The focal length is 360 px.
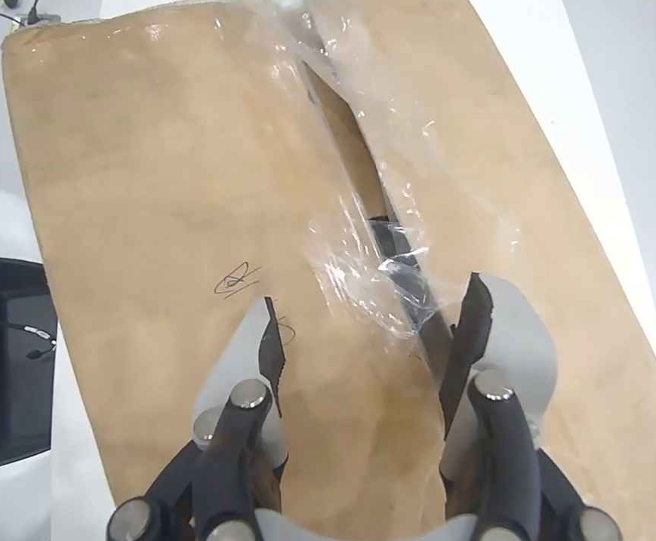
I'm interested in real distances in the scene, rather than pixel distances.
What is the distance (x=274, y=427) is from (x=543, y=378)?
6.4cm

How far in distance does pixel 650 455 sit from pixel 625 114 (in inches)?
72.46

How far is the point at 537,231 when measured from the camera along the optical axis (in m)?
0.175

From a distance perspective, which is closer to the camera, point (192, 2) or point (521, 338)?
point (521, 338)

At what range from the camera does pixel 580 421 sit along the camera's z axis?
0.145m

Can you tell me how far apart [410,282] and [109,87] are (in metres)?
0.147

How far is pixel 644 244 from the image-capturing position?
122.4 cm

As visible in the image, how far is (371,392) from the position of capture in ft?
0.440

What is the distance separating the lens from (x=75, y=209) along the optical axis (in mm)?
146

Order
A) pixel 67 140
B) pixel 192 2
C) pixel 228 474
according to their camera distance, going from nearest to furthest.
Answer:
1. pixel 228 474
2. pixel 67 140
3. pixel 192 2

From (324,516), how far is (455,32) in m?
0.251

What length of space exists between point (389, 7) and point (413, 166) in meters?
0.098

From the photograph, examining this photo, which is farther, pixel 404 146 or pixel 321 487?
pixel 404 146

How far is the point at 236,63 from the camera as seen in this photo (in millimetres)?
174

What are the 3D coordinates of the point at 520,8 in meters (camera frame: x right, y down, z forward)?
(0.264, -0.369, 0.490)

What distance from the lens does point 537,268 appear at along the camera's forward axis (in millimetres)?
168

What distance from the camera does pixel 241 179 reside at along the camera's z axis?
0.156 metres

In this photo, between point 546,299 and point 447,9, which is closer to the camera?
point 546,299

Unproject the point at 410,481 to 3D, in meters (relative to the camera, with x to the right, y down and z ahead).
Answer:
(0.029, 0.078, 0.124)

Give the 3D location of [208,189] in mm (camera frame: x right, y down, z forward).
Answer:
(-48, -32, 153)

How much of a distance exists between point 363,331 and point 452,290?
0.044 meters

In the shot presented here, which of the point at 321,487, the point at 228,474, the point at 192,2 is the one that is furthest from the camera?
the point at 192,2

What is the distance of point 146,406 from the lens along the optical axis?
0.128m
